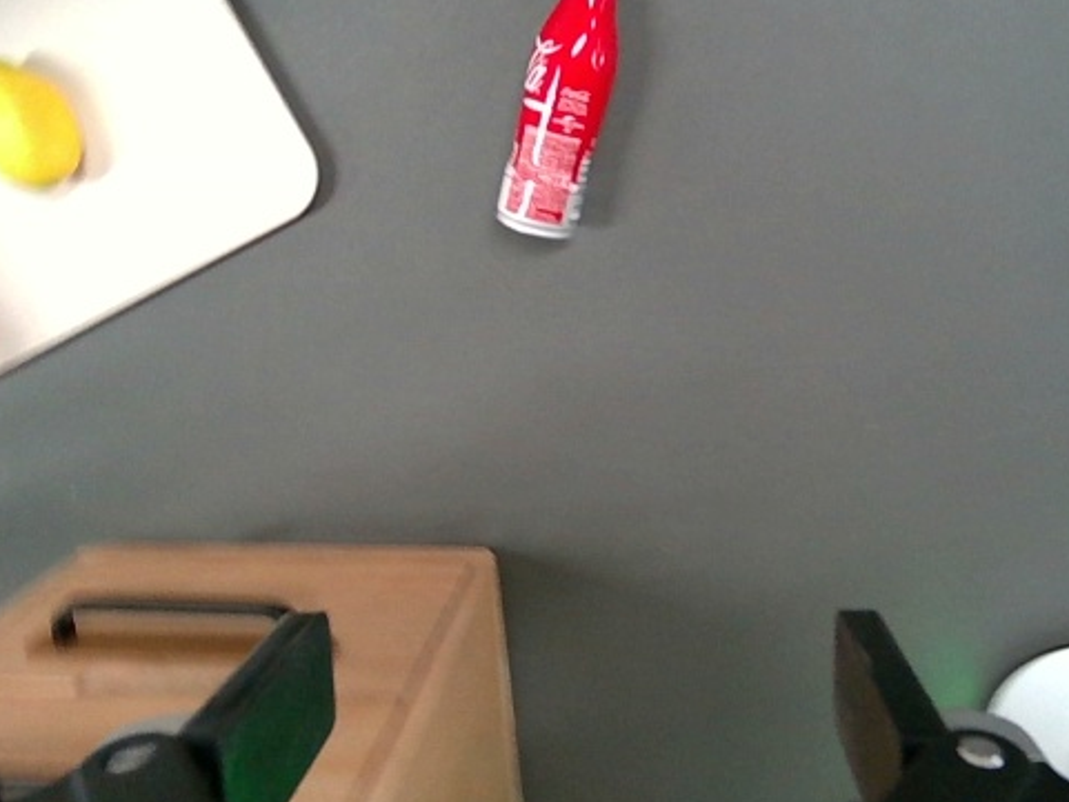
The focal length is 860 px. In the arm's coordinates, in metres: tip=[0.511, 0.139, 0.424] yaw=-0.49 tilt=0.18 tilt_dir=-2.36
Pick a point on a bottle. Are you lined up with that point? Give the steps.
Bottle: pixel (570, 76)
Going straight down, the gripper lands at: (649, 218)
Gap right in the image ~ -0.044 m
Gap up in the image ~ 0.093 m
Image right, in the arm's axes = (cos(yaw), sin(yaw)) = (cos(-0.49), sin(-0.49)) = (0.882, -0.471)
Image up, in the arm's axes = (-sin(yaw), cos(yaw)) = (0.471, 0.882)
Move = gap right * image right + gap up * image up = -0.044 * (0.882, -0.471) + 0.093 * (0.471, 0.882) = (0.005, 0.103) m
Goal = tip + move = (0.511, 0.139) + (0.005, 0.103) = (0.516, 0.242) m
Length of the move = sqrt(0.005**2 + 0.103**2) = 0.103 m
Lined up (within 0.02 m)? 0.103 >= 0.02, so no
